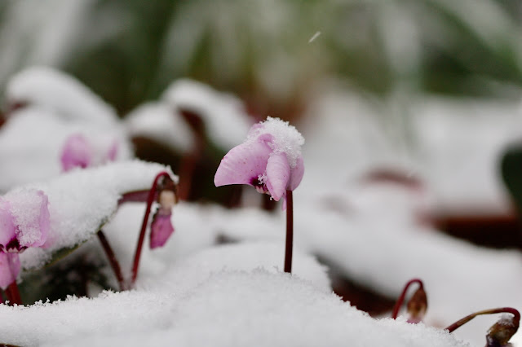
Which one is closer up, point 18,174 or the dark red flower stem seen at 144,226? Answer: The nearer to the camera, of point 18,174 and the dark red flower stem seen at 144,226, is the dark red flower stem seen at 144,226.
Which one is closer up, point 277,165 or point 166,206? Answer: The nearer to the camera, of point 277,165 and point 166,206, is point 277,165.
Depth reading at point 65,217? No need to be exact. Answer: Point 65,217 is at a depth of 194 millimeters.
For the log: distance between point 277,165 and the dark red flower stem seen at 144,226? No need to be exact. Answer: distance from point 277,165 to the dark red flower stem seen at 144,226 is roughly 50 millimeters
